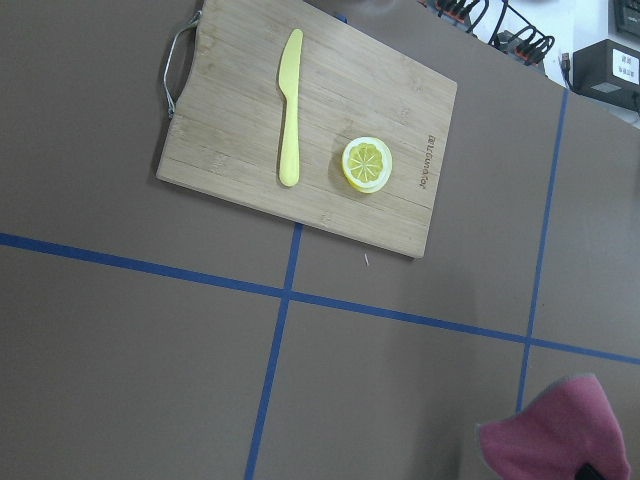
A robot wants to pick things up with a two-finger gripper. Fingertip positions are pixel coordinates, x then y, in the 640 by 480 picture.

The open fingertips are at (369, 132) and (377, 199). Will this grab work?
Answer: Yes

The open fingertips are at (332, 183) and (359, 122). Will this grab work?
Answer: No

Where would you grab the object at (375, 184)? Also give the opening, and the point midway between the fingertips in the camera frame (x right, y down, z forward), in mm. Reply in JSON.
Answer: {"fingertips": [[352, 131], [372, 200]], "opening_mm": 84, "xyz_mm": [50, -89, 545]}

